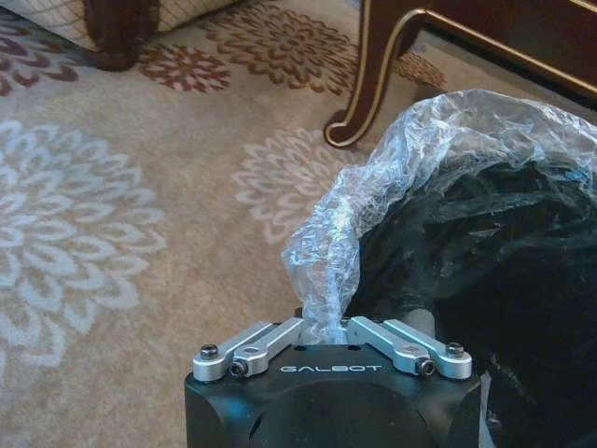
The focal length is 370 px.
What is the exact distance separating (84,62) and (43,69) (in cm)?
8.5

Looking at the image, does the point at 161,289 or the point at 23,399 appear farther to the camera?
the point at 161,289

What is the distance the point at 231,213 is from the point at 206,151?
16.3 cm

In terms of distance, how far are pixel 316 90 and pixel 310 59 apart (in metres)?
0.187

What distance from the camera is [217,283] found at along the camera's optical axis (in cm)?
53.1

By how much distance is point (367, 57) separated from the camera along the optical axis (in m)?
0.707

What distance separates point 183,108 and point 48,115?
0.243 meters

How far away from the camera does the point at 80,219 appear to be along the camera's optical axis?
20.97 inches

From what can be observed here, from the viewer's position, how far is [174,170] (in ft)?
2.148

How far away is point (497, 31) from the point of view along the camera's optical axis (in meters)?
0.605

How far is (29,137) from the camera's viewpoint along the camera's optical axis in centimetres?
60.4

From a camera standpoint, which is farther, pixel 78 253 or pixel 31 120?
pixel 31 120

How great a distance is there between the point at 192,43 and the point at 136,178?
21.51 inches

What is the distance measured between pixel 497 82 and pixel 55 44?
1.573 m

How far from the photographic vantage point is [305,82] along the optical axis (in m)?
1.020

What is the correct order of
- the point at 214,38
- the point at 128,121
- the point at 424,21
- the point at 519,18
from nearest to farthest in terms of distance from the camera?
the point at 519,18 < the point at 424,21 < the point at 128,121 < the point at 214,38

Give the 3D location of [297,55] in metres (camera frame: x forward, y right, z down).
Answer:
(1.119, -0.010, -0.528)

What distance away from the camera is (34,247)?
485mm

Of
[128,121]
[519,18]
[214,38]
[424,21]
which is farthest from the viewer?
[214,38]

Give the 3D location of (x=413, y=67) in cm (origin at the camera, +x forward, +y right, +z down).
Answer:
(135.6, 41.9, -59.6)

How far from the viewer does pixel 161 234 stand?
21.93 inches

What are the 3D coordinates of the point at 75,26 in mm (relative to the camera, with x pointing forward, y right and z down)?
(676, -417, -375)
